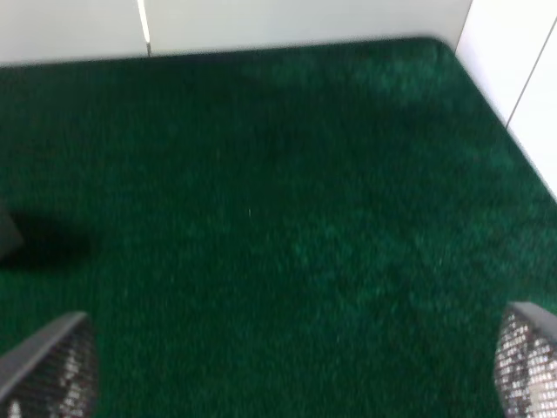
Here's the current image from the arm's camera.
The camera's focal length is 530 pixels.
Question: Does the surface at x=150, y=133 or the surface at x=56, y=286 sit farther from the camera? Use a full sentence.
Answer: Of the surface at x=150, y=133 and the surface at x=56, y=286, the more distant from the viewpoint is the surface at x=150, y=133.

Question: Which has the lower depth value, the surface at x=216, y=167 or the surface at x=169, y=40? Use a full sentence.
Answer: Measured from the camera, the closer of the surface at x=216, y=167 and the surface at x=169, y=40 is the surface at x=216, y=167.

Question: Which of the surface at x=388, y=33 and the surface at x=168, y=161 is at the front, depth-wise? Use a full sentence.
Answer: In the depth comparison of the surface at x=388, y=33 and the surface at x=168, y=161, the closer one is the surface at x=168, y=161.

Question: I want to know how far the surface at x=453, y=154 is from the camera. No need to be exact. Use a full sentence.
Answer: The camera's distance to the surface at x=453, y=154 comes out to 54 centimeters.

